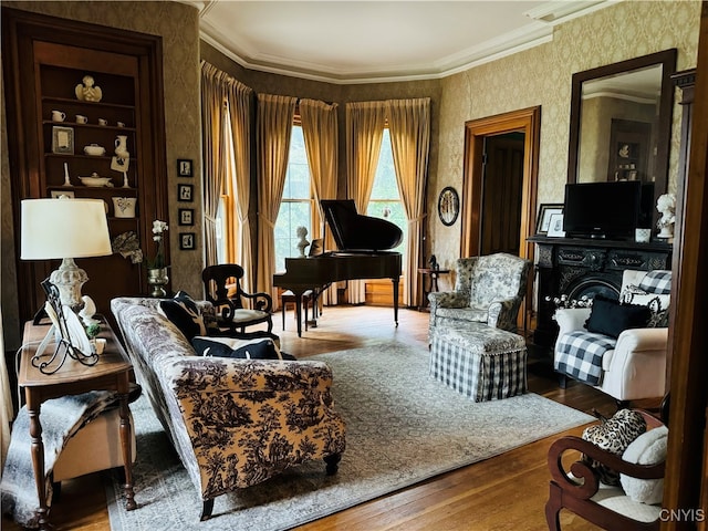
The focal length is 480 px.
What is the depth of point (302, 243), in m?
5.523
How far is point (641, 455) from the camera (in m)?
1.591
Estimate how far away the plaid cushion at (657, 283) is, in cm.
372.1
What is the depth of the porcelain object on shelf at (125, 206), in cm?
446.9
